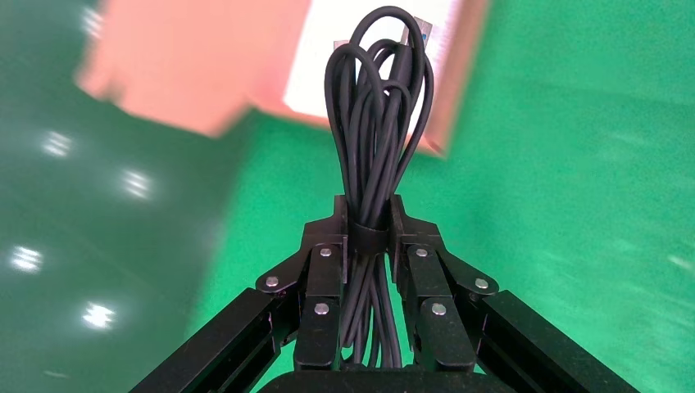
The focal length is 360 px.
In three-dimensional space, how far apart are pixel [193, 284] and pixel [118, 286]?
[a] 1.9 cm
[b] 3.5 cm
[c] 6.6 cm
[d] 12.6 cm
d
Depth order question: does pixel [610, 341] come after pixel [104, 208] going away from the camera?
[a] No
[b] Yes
a
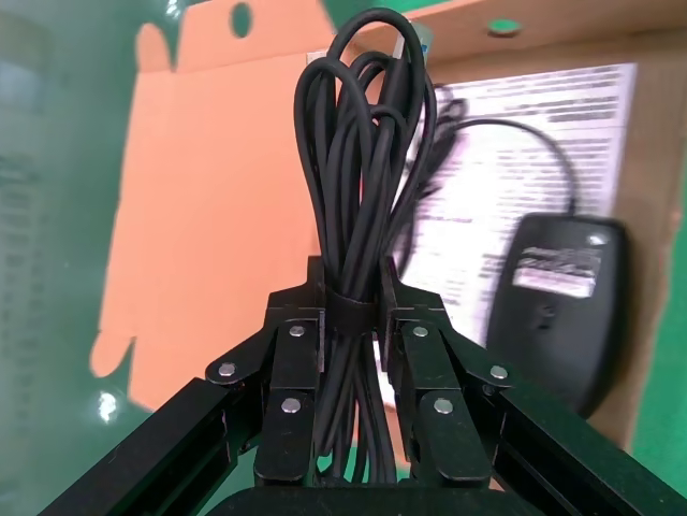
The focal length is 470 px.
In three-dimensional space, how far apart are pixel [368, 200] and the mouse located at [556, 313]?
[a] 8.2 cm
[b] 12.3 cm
b
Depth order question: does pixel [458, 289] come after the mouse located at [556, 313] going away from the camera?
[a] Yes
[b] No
a
